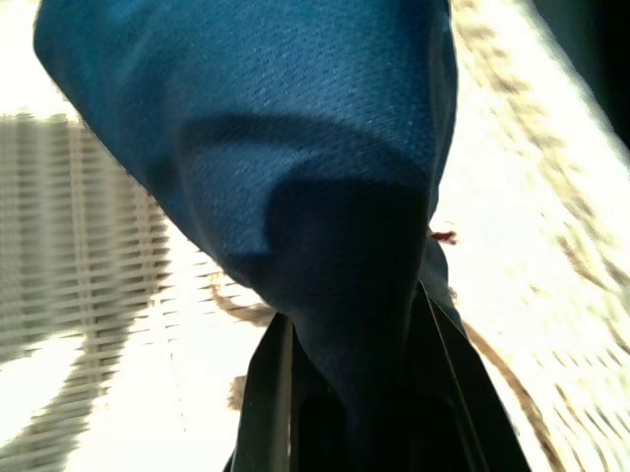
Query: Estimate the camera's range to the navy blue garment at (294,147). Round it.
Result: It's 5 centimeters away.
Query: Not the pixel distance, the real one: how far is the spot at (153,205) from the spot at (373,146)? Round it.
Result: Close to 14 centimeters.
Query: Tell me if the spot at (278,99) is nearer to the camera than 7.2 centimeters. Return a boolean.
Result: True
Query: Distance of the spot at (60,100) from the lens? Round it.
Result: 18 centimeters, roughly.
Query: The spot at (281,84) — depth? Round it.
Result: Approximately 5 centimeters.
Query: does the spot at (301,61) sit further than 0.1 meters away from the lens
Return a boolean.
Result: False
